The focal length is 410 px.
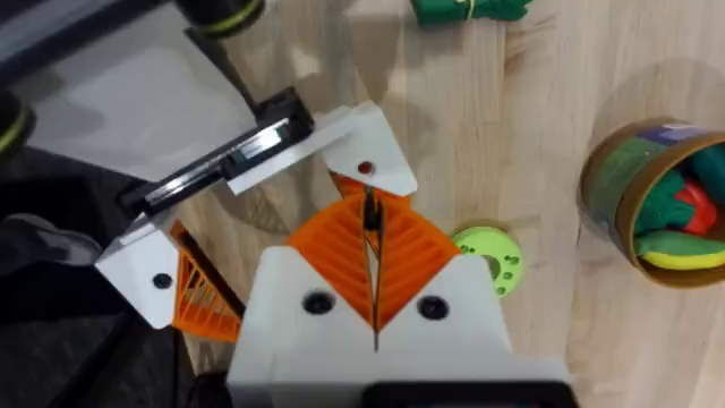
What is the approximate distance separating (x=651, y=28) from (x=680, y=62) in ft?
0.151

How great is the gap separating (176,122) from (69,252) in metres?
1.398

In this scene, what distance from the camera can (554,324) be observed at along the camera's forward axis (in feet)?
1.627

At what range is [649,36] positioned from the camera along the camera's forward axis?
37.9 centimetres

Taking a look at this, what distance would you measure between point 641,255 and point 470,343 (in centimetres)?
33.6

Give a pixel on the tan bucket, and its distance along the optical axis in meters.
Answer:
(599, 194), 0.387 meters

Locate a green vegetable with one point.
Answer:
[470,9]

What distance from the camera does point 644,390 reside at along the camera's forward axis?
544mm

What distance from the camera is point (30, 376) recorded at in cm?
154.2

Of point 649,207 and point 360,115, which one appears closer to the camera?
point 360,115

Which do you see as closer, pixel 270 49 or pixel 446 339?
pixel 446 339

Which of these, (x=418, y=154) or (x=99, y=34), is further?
(x=418, y=154)

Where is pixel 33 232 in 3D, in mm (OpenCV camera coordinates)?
(-963, 101, 1191)

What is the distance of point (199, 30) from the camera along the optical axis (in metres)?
0.100

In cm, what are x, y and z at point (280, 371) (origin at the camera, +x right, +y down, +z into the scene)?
(-2.1, 4.2, 10.1)

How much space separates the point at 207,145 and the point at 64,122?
70 mm

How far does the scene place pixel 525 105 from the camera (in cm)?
39.6

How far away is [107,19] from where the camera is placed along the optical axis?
0.086m

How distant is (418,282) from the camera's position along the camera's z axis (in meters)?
0.128
